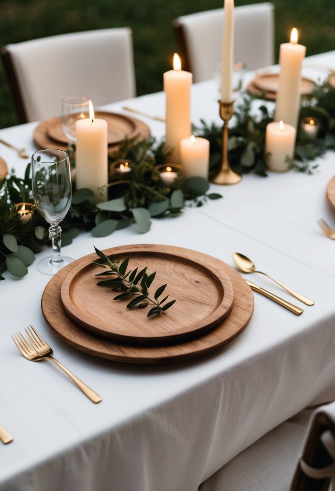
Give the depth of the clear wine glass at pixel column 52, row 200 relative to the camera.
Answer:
Approximately 1.41 m.
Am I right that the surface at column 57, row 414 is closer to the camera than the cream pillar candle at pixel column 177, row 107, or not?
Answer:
Yes.
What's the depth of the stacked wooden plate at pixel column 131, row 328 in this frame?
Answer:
Approximately 1.30 m.
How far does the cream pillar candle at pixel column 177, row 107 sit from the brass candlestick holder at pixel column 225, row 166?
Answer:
Approximately 0.16 m.
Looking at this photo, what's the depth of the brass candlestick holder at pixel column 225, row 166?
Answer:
Approximately 1.83 m.
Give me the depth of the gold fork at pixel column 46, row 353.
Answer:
Approximately 1.28 m.
